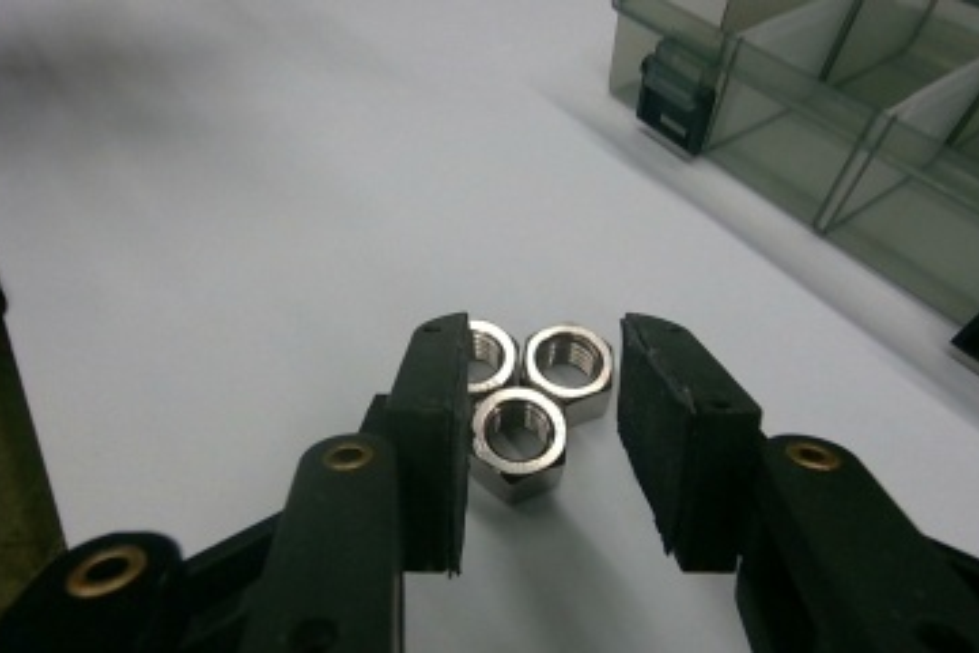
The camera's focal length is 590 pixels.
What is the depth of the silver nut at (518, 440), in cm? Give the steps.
Actual size ≈ 2.4 cm
Edges: (518, 390), (518, 501)
Size in the image = 501 − 390 = 111 px
Distance = focal length × actual size ÷ size in the image = 590 × 2.4 ÷ 111 = 12.8 cm
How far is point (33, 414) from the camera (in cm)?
13.9
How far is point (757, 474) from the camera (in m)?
0.066
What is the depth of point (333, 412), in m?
0.140
